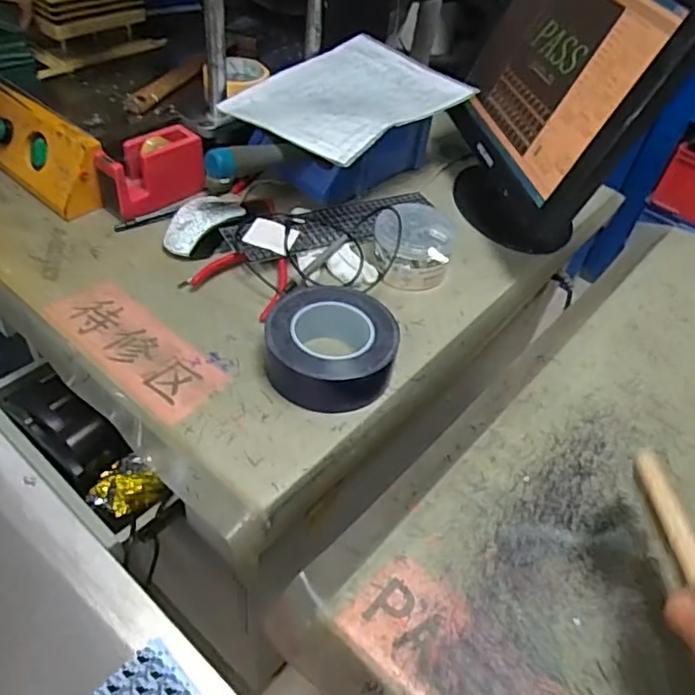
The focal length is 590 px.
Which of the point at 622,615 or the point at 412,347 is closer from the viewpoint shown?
the point at 622,615

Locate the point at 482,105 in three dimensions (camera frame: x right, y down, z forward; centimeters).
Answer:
(19.0, -34.1, 83.7)

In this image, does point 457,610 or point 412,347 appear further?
point 412,347

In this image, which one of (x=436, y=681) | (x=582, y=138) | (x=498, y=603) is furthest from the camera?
(x=582, y=138)

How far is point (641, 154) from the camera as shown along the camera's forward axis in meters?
1.675

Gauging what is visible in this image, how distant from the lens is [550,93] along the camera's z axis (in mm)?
714

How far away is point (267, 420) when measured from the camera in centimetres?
56.1

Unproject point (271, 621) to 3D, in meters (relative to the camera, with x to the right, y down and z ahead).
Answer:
(-0.062, 0.223, 0.484)

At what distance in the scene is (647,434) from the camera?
609mm

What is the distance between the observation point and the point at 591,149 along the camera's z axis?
650 millimetres

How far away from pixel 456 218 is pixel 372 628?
577mm

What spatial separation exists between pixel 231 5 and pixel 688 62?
30.60 inches

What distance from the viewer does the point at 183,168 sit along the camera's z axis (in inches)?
30.41

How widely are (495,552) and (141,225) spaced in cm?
57.0

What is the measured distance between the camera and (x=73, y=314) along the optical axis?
62.5cm

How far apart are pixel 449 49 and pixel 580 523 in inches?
73.93

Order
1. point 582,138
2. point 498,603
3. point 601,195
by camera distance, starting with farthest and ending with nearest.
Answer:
1. point 601,195
2. point 582,138
3. point 498,603

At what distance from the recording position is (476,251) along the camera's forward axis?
78.3 cm

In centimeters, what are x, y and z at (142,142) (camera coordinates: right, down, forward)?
(-26.0, -25.9, 75.0)

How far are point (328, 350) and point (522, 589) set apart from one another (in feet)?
0.962

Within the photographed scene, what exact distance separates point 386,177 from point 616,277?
0.360 m

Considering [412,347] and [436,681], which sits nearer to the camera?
[436,681]

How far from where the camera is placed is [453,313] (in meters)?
0.700
